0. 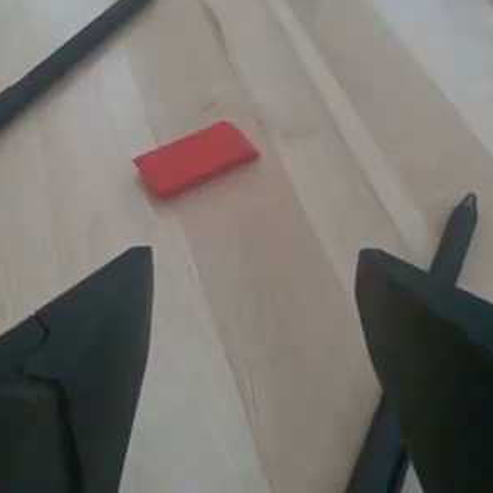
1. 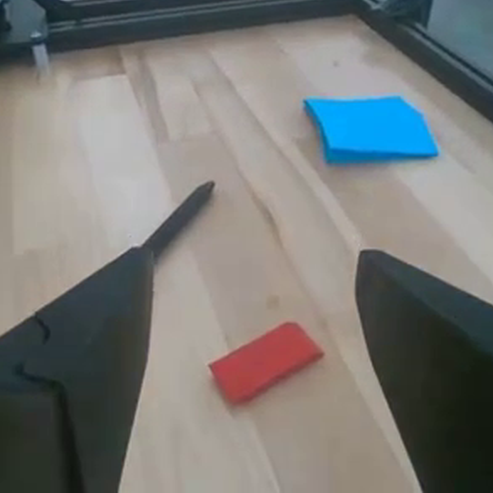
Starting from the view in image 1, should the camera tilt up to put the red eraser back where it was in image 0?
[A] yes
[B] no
[B]
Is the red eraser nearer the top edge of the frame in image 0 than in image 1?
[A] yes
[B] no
[A]
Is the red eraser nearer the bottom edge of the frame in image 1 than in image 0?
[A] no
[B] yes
[B]
